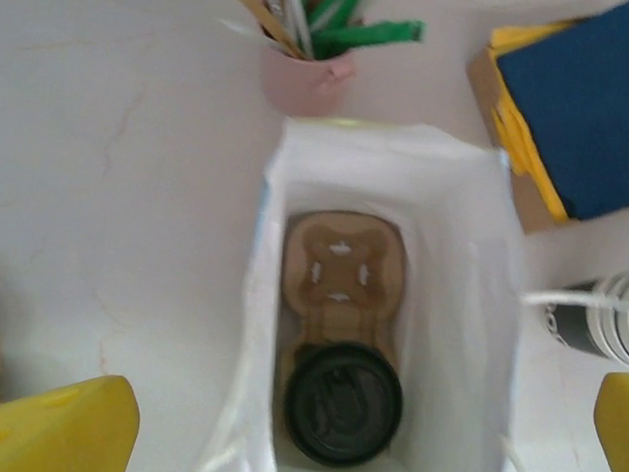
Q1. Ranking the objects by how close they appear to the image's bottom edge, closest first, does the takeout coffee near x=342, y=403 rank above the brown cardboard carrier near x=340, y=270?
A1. yes

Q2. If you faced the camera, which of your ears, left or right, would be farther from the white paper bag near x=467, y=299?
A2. right

